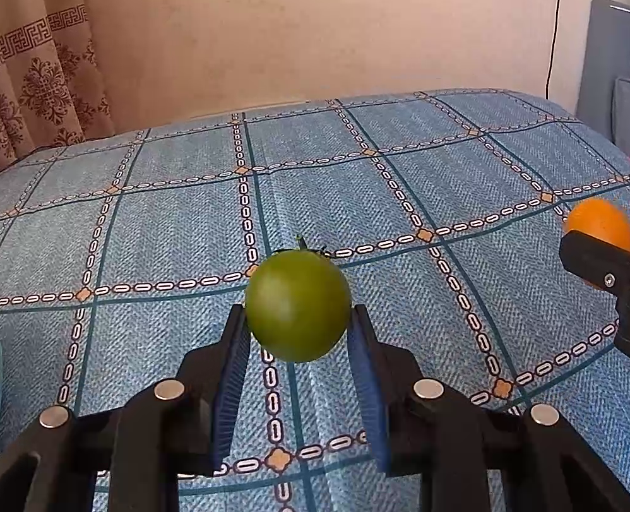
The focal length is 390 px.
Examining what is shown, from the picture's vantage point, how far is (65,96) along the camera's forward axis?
599mm

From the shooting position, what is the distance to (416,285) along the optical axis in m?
0.25

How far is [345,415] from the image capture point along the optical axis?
18.8cm

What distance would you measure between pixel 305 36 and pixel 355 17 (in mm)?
152

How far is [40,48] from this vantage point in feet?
1.68

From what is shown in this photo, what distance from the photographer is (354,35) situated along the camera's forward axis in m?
0.96

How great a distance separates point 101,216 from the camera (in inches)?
11.94

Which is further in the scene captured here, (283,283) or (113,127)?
(113,127)

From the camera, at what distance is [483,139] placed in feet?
1.24

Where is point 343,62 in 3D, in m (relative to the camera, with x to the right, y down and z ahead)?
(0.085, -0.548, 1.009)

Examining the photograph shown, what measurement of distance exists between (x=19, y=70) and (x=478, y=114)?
76.8cm

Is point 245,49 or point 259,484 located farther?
point 245,49

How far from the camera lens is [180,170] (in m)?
0.36

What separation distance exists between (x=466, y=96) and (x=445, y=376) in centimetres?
41.2

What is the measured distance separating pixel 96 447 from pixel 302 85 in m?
1.10

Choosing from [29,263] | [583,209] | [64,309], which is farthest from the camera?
[29,263]

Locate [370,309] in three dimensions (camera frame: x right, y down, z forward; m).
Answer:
(0.035, 0.033, 0.241)

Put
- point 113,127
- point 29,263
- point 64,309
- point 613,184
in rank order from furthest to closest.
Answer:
point 113,127 → point 613,184 → point 29,263 → point 64,309

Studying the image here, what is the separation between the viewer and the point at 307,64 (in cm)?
99.6

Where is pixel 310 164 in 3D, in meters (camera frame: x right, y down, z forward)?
(-0.004, -0.087, 0.362)

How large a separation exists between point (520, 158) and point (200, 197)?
307 mm

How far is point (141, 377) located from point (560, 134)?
0.47 m

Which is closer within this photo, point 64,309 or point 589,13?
point 64,309
